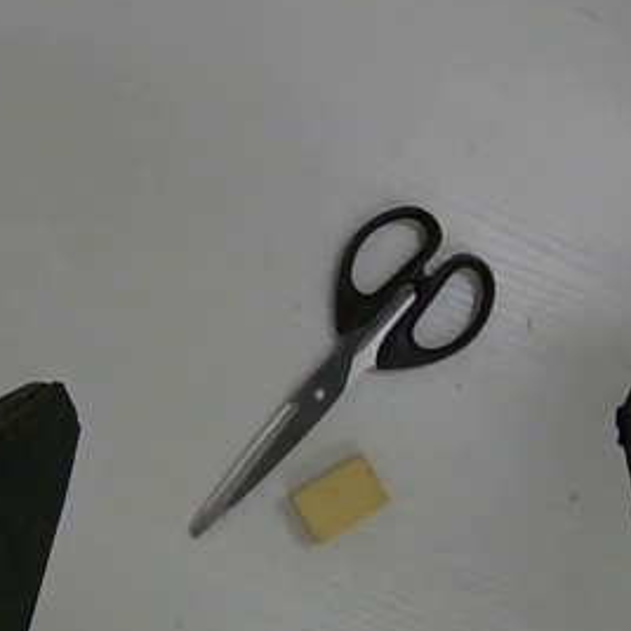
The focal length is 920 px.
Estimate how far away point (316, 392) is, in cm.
36.6
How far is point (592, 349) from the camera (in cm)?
39.2
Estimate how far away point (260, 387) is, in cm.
36.4
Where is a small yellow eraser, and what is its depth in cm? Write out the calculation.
Pixel: (335, 497)
Endpoints: (302, 521), (378, 474)
Size in pixels = √((378 - 302)² + (521 - 474)²) = 89 px
Physical size ≈ 3.4 cm
Depth = focal length × physical size / size in pixels = 920 × 3.4 / 89 = 35.1 cm
